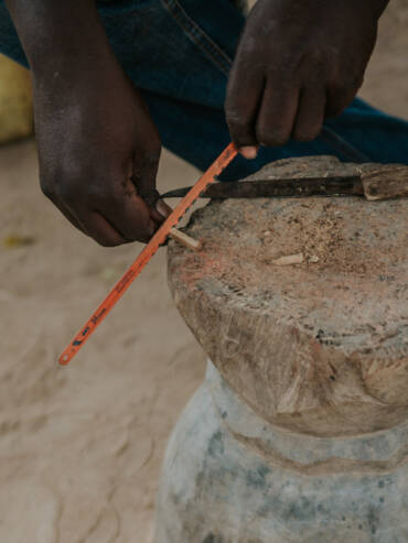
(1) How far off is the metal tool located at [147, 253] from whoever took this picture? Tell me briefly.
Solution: The metal tool located at [147, 253] has a depth from the camera of 75.7cm.
